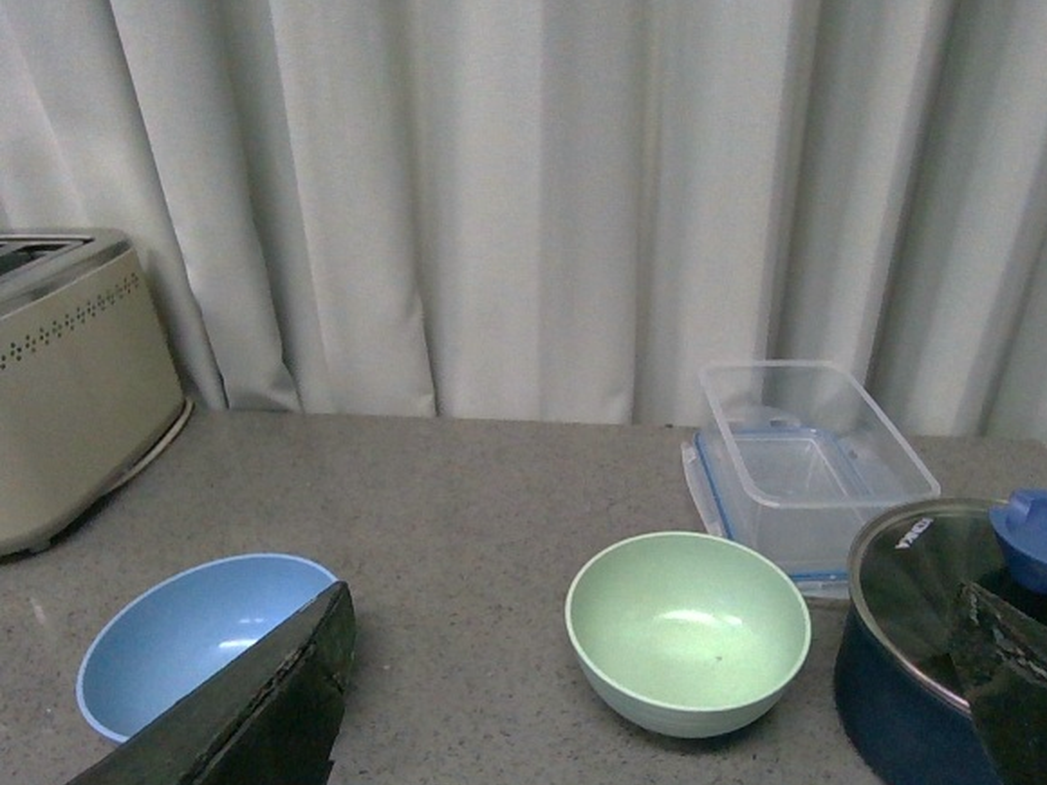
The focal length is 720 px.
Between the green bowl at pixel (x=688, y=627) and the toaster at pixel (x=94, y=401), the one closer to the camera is the green bowl.
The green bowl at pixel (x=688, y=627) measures 0.13 metres across.
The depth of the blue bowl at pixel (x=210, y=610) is 0.43 metres.
